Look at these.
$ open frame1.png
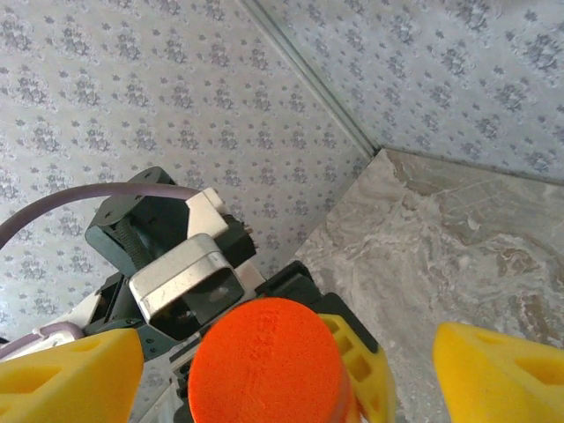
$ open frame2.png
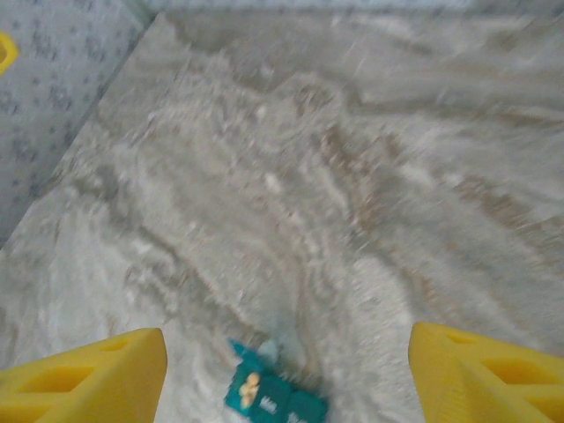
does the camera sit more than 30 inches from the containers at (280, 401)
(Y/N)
N

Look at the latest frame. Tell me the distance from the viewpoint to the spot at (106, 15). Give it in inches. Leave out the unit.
25.8

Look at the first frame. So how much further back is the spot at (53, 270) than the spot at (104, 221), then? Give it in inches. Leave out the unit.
19.0

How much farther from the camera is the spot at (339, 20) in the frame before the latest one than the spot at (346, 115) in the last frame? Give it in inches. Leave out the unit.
7.1

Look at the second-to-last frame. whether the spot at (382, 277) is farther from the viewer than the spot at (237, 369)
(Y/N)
Y

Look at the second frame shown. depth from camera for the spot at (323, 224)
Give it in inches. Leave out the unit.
13.9

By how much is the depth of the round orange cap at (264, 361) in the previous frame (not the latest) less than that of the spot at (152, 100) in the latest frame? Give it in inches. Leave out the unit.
18.0

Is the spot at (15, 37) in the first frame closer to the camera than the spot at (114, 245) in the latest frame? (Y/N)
N

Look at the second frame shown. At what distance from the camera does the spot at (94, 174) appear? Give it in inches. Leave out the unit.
21.7

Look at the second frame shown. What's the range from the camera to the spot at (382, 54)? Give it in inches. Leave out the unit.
16.0

